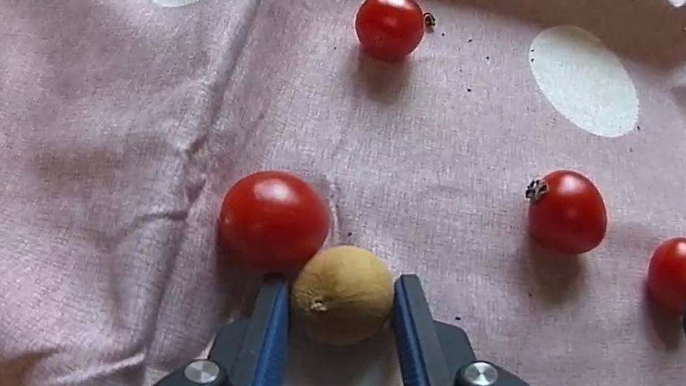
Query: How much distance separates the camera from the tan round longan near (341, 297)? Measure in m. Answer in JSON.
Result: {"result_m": 0.107}
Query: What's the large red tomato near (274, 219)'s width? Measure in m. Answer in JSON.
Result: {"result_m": 0.028}
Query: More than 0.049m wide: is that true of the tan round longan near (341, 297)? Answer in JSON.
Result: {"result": false}
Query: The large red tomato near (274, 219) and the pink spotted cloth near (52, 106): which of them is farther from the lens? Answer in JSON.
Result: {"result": "pink spotted cloth"}
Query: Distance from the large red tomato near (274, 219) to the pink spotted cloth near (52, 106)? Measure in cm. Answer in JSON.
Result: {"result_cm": 10.0}
